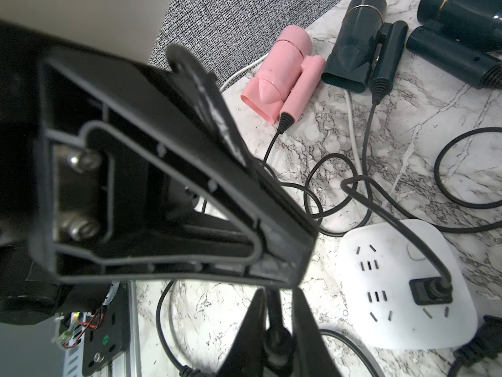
Operator: How far does the white socket block at (381, 261) sit from the gripper fingertips (inches)? Round it. Format: JSON
Robot: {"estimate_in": 6}
Operator: How far does the black plug at (498, 336) sit from the gripper fingertips (inches)? Round it. Format: JSON
Robot: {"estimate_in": 7}
Operator: How far does the pink blow dryer at (278, 92) sit from the gripper fingertips (inches)? Round it. Format: JSON
Robot: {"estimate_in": 13}
